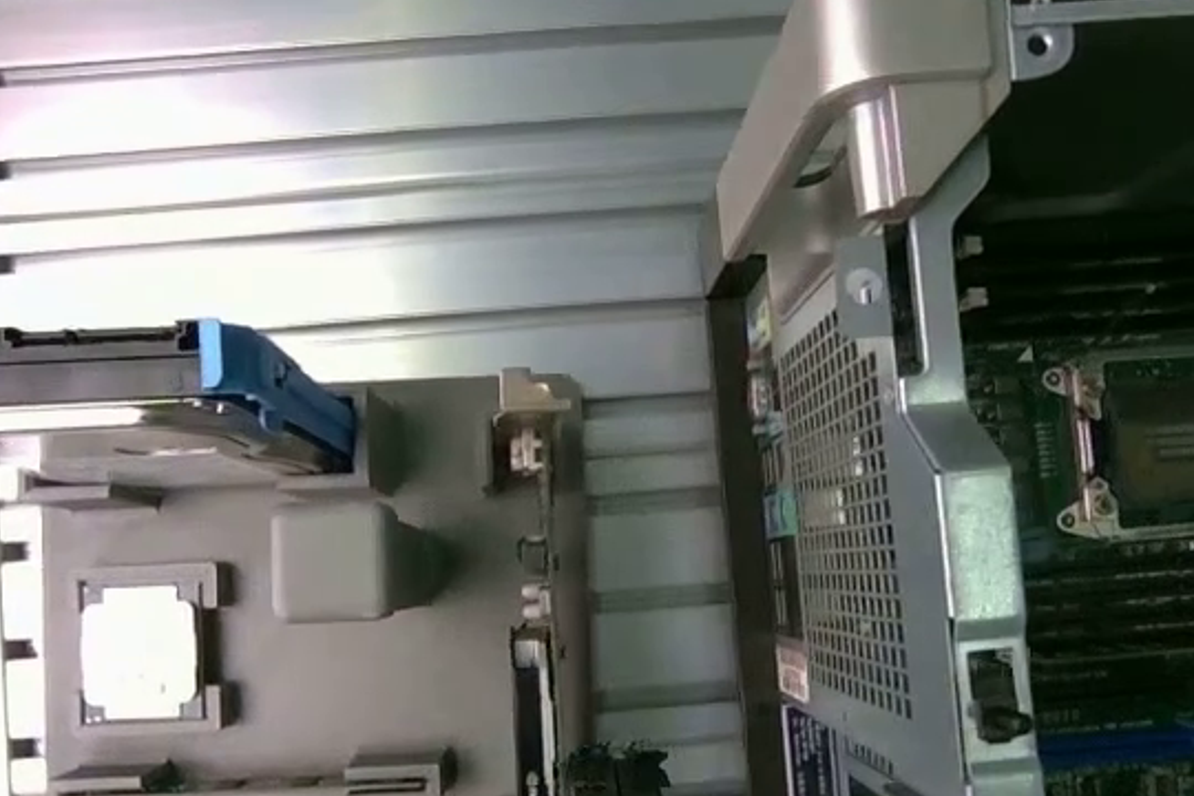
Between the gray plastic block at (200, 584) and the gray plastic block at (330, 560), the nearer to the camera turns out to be the gray plastic block at (330, 560).
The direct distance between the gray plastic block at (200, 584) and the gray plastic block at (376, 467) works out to 3.3 inches.
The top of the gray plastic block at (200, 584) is 0.9 inches above the table.
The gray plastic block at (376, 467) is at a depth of 12.6 inches.
